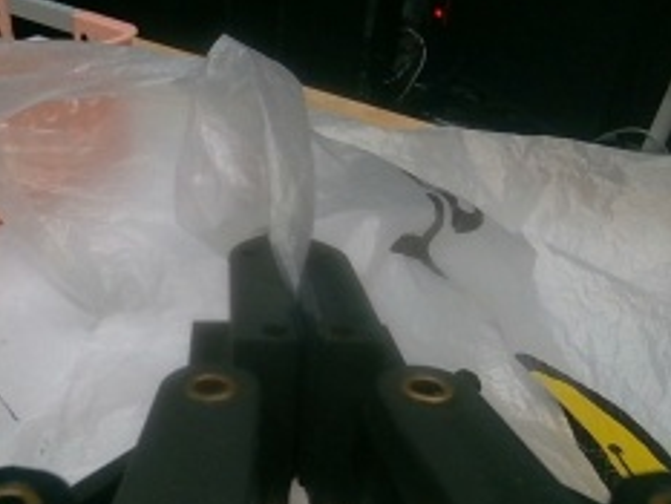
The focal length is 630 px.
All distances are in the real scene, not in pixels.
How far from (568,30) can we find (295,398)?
1.74 meters

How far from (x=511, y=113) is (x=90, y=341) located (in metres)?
1.72

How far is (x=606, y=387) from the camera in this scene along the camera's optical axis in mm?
254

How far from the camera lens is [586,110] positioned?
167.5cm

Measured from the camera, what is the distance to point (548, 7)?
1.65 meters

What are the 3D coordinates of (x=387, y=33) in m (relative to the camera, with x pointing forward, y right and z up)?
(1.876, 0.139, 0.632)

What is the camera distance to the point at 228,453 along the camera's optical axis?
0.06 meters

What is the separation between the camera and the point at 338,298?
0.296ft

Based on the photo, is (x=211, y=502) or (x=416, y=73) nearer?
(x=211, y=502)

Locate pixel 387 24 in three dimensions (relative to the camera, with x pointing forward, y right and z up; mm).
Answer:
(1863, 138, 653)

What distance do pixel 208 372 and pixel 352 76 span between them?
1.80m

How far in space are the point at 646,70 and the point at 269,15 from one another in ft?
2.87

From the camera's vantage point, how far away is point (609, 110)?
5.359 ft

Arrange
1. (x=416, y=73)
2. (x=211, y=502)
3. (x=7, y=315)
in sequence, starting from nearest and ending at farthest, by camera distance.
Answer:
1. (x=211, y=502)
2. (x=7, y=315)
3. (x=416, y=73)

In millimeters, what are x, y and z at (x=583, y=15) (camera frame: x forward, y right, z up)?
(1598, 569, 554)

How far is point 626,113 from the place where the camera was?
1607 mm

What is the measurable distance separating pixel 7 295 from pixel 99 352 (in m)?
0.07

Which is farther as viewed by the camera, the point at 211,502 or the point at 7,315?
the point at 7,315

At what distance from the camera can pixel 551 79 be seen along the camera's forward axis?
1.71m

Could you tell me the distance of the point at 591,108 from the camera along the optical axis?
1.66m

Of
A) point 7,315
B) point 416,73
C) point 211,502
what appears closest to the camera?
point 211,502

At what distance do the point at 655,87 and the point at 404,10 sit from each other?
0.69m
